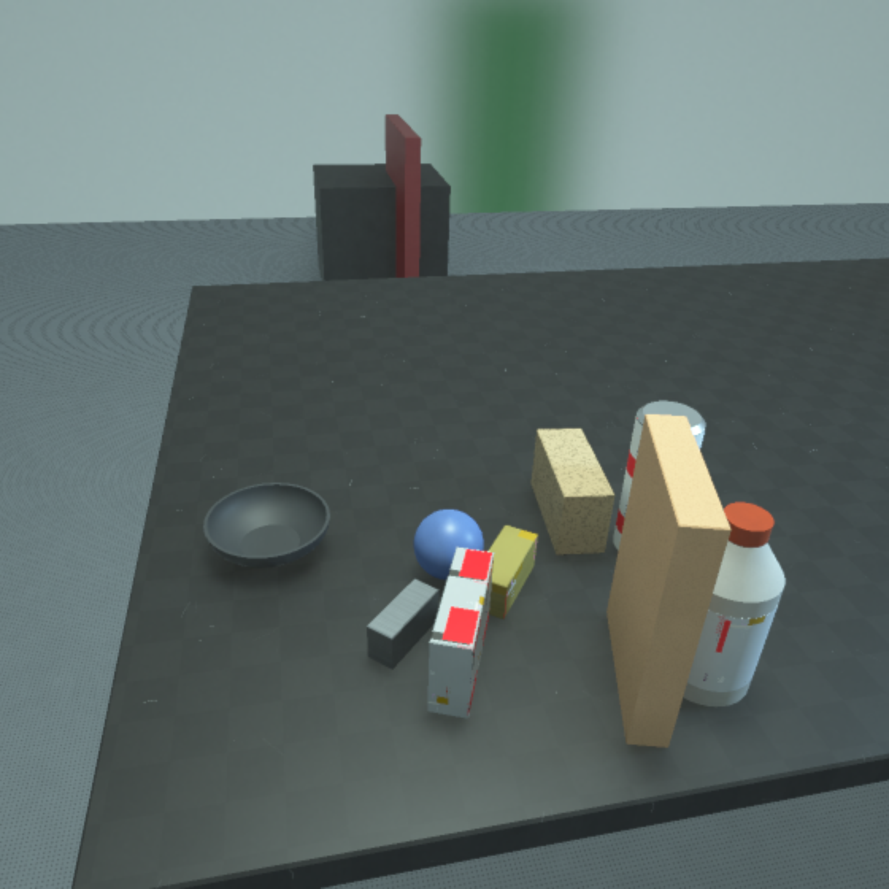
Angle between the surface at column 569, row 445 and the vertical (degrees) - 90°
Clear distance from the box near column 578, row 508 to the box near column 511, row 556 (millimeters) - 25 mm
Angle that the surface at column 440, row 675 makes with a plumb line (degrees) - 0°
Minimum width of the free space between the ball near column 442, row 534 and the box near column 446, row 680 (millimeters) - 20 mm
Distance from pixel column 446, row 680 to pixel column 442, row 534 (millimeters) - 130 mm
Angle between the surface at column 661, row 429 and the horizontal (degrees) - 1°
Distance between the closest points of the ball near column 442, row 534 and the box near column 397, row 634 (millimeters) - 24 mm
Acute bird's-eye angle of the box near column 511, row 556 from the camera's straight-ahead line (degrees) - 24°
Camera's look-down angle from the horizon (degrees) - 32°
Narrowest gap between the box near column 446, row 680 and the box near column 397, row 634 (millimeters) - 10 mm
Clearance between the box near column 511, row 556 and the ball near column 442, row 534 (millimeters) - 6 mm
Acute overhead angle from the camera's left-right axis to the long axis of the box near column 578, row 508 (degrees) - 84°
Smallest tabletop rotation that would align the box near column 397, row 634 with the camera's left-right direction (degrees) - 58°
